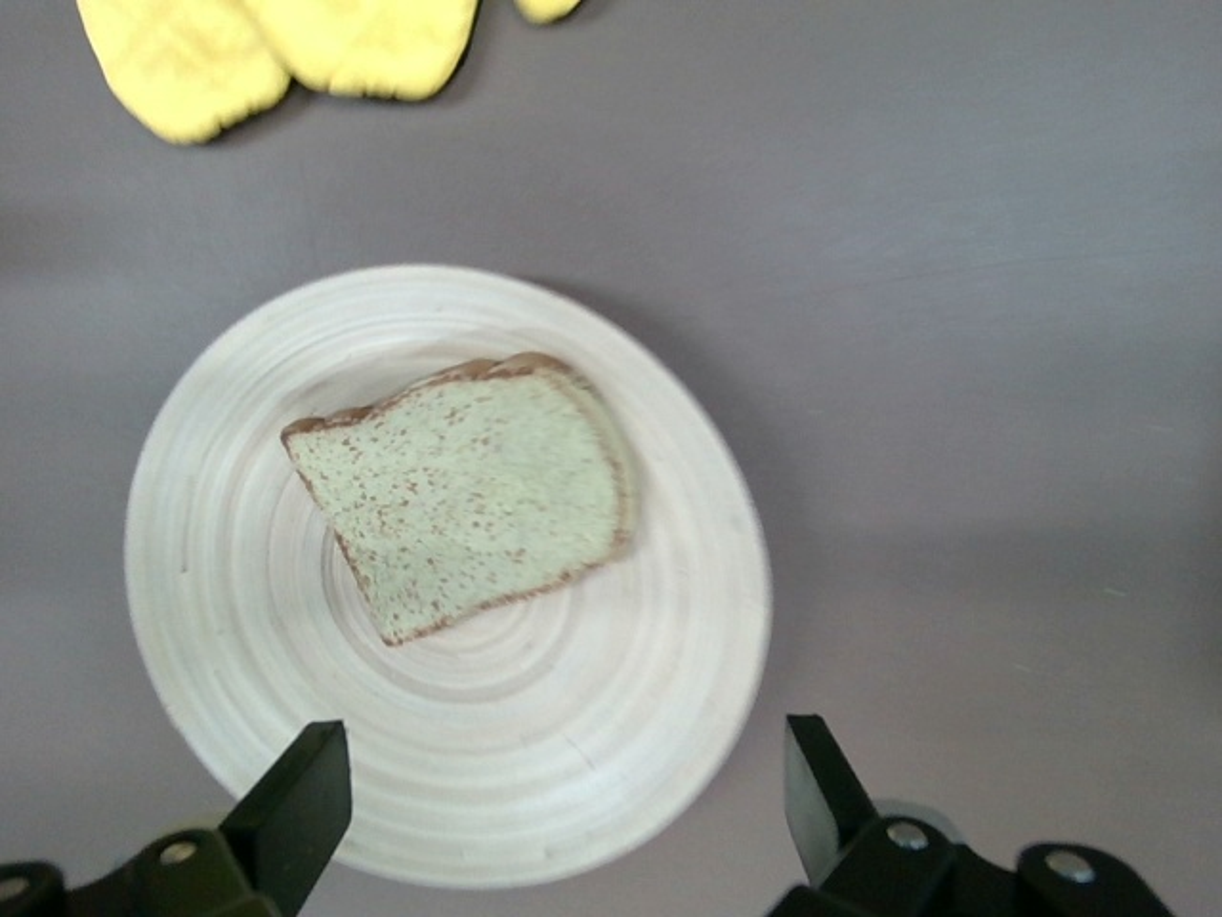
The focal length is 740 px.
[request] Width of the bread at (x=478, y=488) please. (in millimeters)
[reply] 139 mm
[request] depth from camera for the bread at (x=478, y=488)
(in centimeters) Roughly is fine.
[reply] 33 cm
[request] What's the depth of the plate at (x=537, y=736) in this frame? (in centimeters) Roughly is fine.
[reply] 37 cm
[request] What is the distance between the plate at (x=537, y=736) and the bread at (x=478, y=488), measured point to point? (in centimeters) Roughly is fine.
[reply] 14 cm
